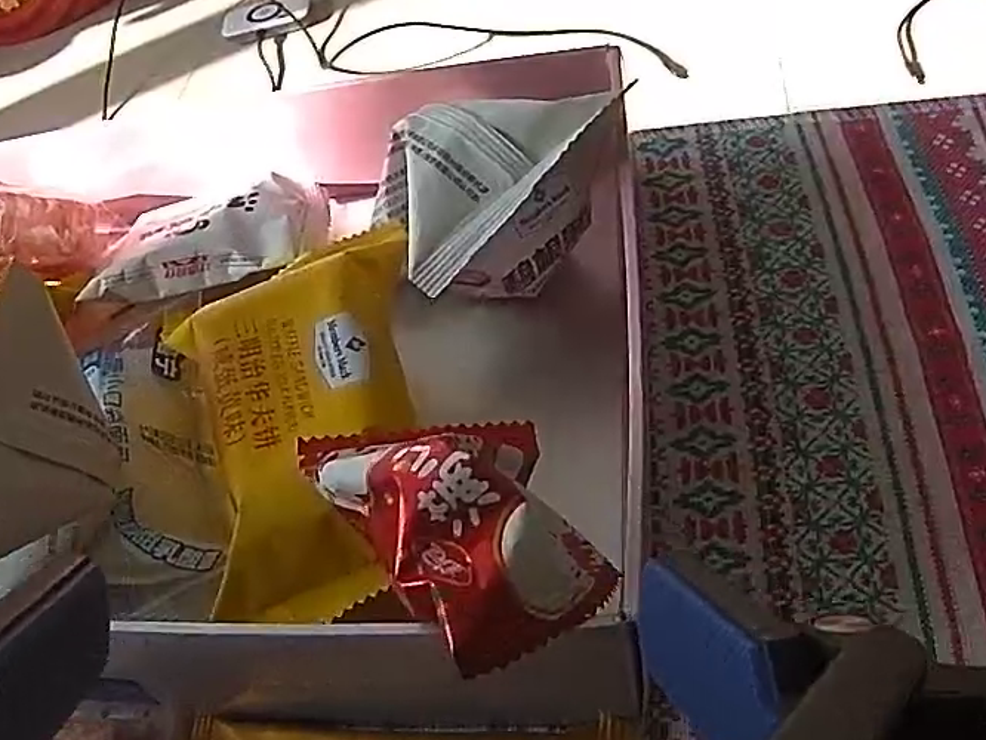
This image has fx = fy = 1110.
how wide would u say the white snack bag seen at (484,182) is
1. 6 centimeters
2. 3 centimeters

1.

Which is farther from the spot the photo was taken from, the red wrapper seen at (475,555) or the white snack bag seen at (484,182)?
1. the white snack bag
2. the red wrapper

1.

